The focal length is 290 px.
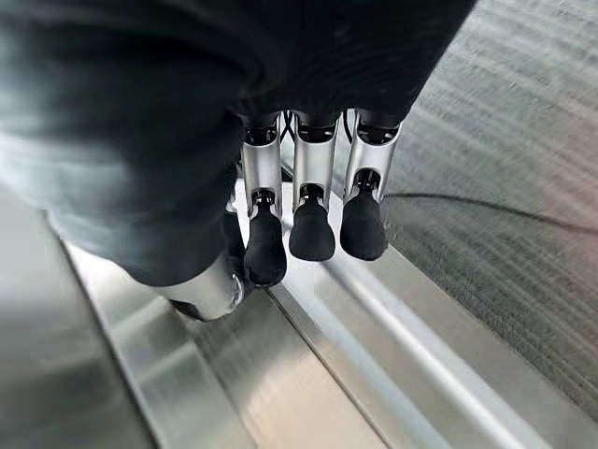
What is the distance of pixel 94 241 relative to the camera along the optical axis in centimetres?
6.6

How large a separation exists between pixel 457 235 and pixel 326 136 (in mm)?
532

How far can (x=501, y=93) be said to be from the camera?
0.50m

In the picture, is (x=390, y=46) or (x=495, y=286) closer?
(x=390, y=46)

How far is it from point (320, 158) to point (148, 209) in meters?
0.08

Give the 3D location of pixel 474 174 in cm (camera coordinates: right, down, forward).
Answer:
(33.9, -11.7, 53.2)

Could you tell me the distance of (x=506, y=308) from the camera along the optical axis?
52.5cm

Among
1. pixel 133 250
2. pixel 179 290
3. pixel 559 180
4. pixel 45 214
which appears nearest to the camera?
pixel 133 250

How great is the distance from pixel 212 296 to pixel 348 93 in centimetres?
7.8

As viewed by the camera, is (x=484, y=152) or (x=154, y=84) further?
(x=484, y=152)

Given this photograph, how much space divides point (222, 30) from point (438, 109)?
63.4 centimetres

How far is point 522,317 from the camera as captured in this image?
512 mm

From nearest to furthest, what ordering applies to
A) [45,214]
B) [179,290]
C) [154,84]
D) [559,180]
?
[154,84] < [179,290] < [45,214] < [559,180]

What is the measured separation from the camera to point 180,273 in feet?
0.28

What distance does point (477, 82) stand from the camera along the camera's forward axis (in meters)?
0.52

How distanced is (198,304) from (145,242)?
45 mm

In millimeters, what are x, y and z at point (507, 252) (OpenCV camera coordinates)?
(387, 22, 516)

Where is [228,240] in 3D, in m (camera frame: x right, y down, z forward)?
(-0.021, 0.000, 0.105)

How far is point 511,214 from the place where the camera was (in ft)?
1.66

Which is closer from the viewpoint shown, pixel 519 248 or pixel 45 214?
pixel 45 214

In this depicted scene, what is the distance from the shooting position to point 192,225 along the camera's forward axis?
0.07 m

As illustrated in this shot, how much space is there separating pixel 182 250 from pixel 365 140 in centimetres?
8.5

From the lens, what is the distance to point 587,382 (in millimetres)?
469
